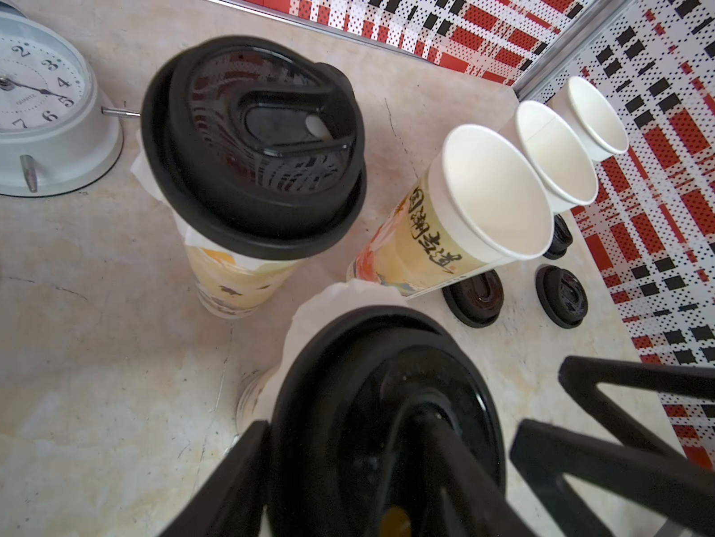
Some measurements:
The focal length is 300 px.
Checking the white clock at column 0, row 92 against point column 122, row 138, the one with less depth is the white clock at column 0, row 92.
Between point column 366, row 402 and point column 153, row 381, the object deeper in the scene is point column 153, row 381.
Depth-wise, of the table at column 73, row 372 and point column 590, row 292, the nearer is the table at column 73, row 372.
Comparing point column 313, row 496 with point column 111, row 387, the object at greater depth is point column 111, row 387.
